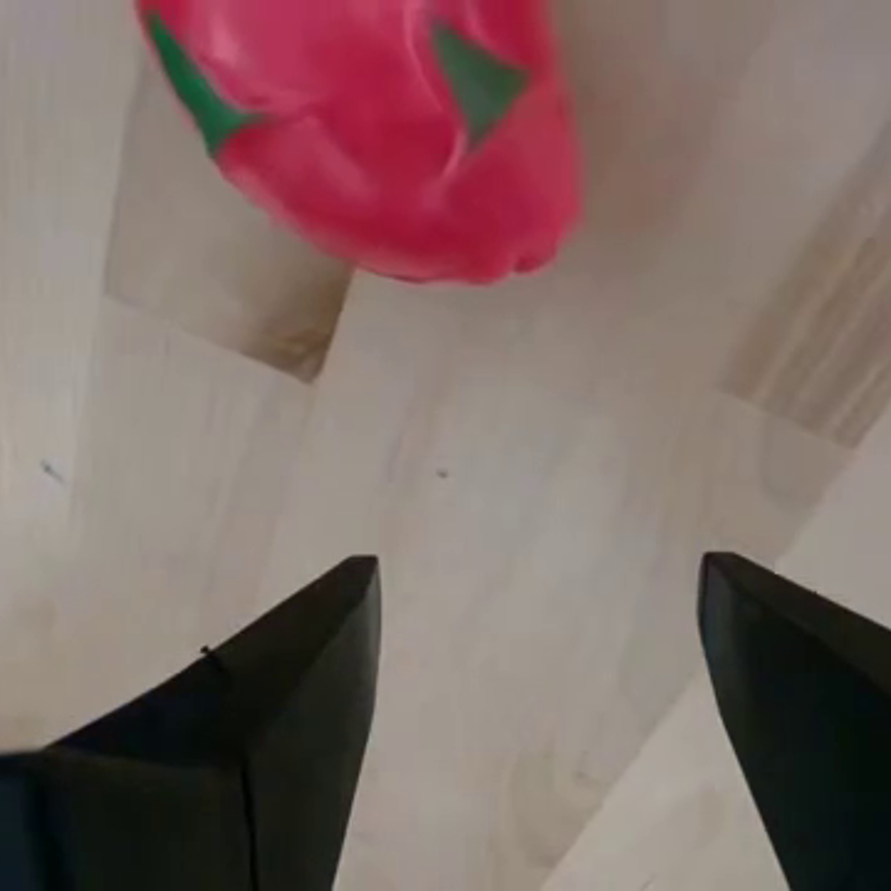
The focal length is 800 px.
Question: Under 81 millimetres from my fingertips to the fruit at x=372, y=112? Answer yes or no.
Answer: Yes

